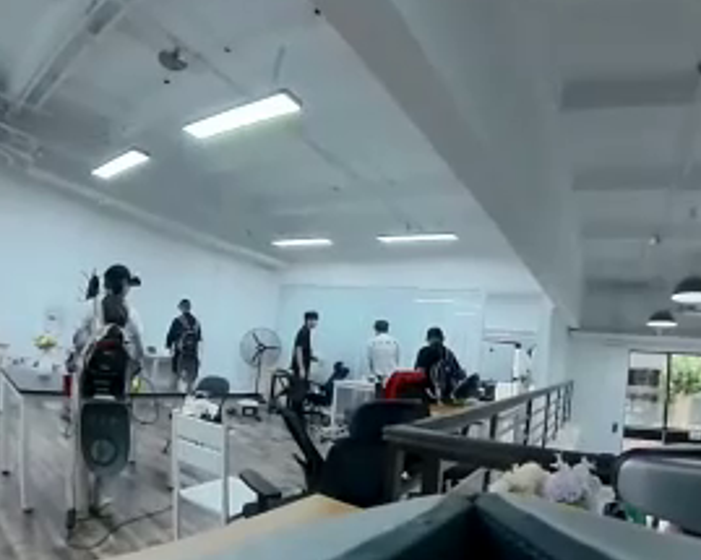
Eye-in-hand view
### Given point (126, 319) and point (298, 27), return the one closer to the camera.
point (126, 319)

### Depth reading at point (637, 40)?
7.2 feet

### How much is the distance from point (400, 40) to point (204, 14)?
9.0 feet

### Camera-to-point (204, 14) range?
9.8 feet

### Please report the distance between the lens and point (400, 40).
3.6 feet

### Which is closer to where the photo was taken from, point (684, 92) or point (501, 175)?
point (501, 175)

